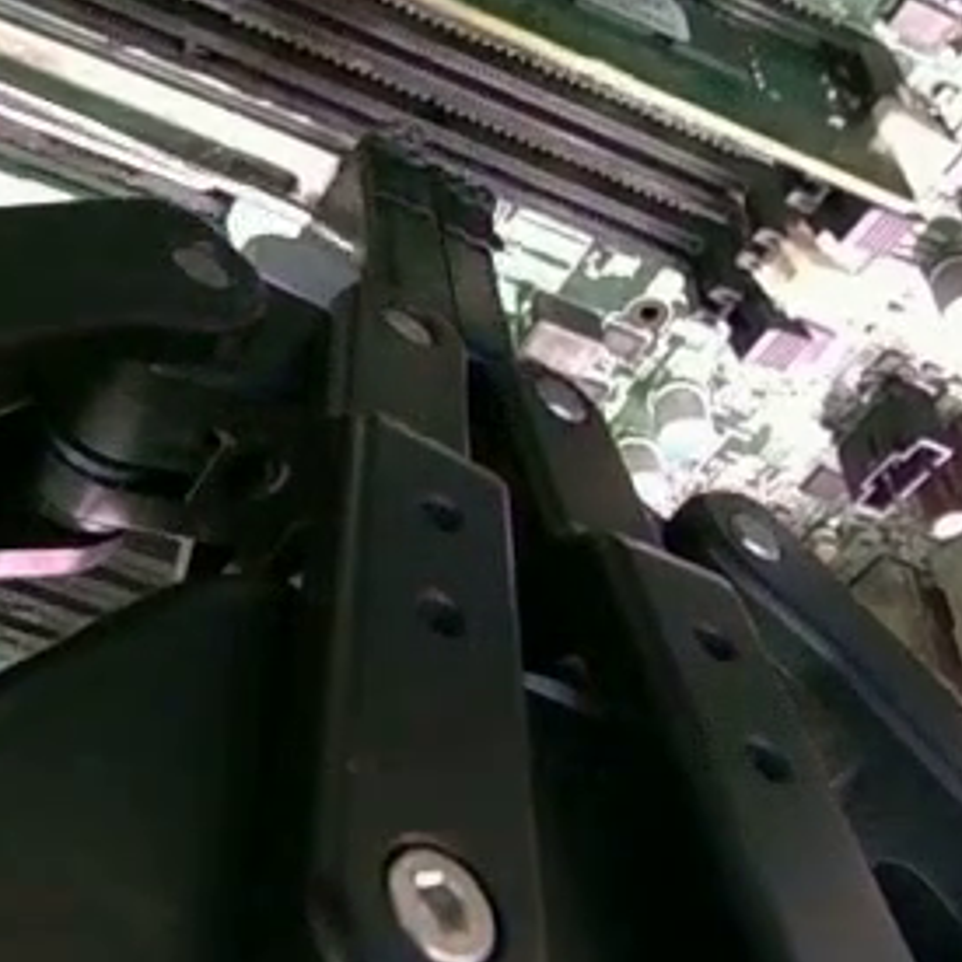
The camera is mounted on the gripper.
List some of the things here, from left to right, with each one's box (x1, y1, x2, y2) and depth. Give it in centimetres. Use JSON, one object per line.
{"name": "cylindrical capacitor", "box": [619, 437, 672, 518], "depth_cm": 20.8}
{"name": "cylindrical capacitor", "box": [647, 381, 721, 469], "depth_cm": 19.5}

